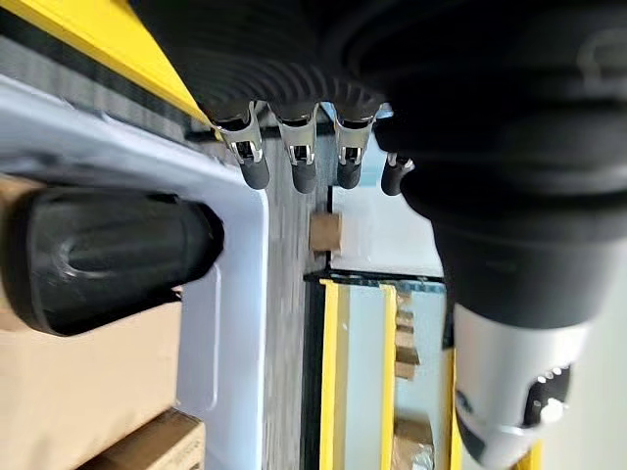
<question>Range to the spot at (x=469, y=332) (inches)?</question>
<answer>2.8 in</answer>
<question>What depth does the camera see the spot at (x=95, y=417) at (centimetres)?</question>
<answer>33.3 cm</answer>
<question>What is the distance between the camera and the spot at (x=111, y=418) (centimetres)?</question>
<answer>35.0 cm</answer>
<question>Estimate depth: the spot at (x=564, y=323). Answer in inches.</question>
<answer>2.4 in</answer>
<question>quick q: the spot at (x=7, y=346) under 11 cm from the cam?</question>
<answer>No</answer>
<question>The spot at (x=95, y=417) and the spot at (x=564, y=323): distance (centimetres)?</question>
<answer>43.2 cm</answer>
